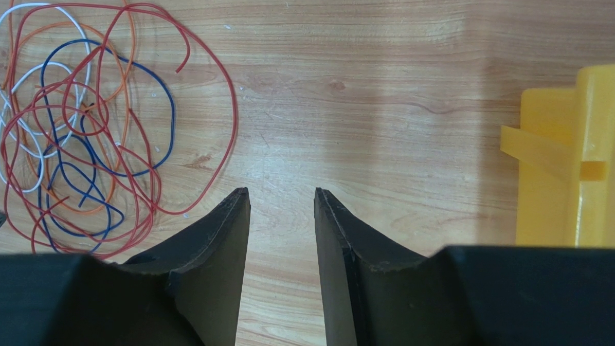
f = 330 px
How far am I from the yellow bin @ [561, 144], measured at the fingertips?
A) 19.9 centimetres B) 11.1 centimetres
B

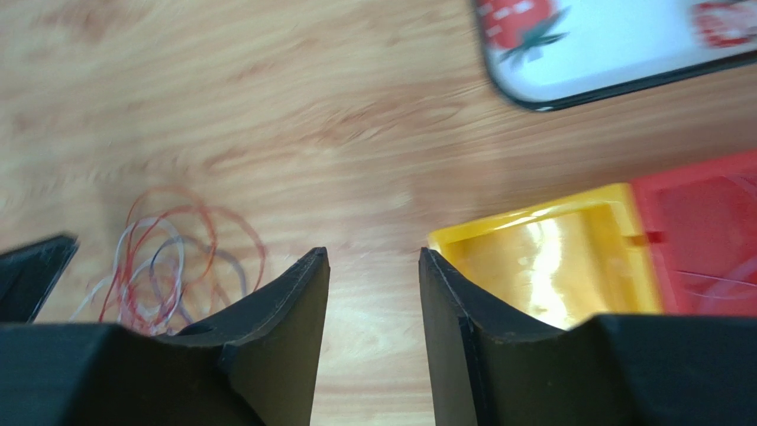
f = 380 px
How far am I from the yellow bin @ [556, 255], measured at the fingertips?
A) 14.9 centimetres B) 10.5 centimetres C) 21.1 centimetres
C

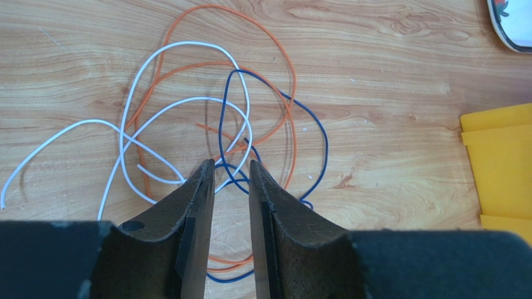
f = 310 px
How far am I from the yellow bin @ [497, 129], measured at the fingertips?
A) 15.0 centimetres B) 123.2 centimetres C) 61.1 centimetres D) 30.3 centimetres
D

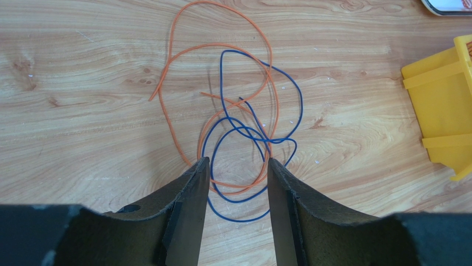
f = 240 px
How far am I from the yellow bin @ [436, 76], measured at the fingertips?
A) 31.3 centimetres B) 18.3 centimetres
A

